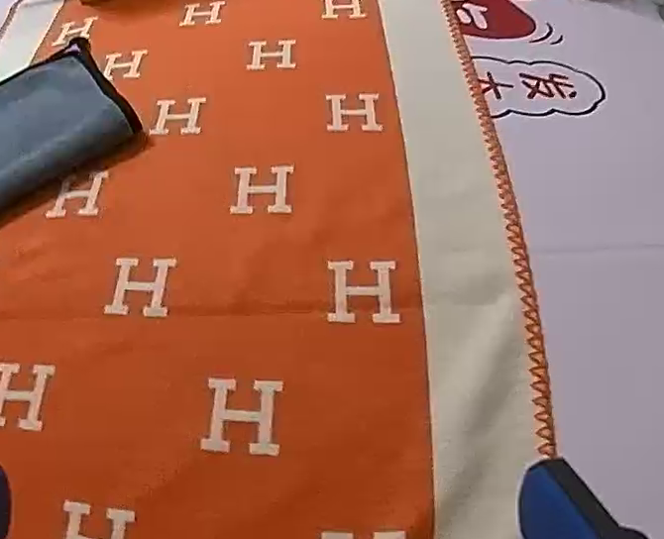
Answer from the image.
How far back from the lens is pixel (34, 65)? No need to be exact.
The camera sees pixel (34, 65) at a depth of 547 mm.
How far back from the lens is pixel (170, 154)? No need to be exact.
The camera sees pixel (170, 154) at a depth of 468 mm.
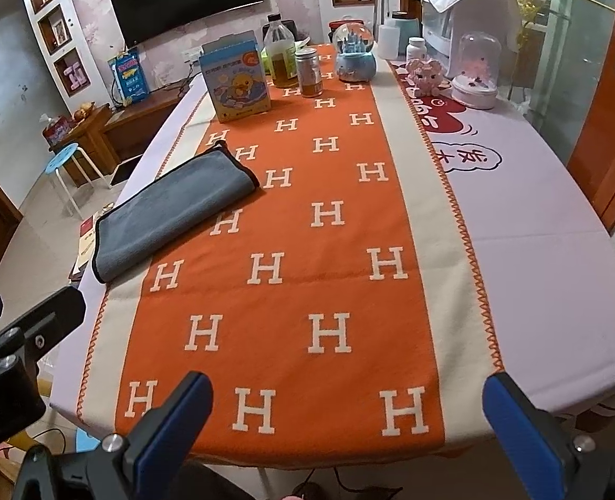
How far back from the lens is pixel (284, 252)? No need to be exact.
The camera sees pixel (284, 252) at a depth of 411 mm.
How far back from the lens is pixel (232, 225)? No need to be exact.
The camera sees pixel (232, 225) at a depth of 459 mm.
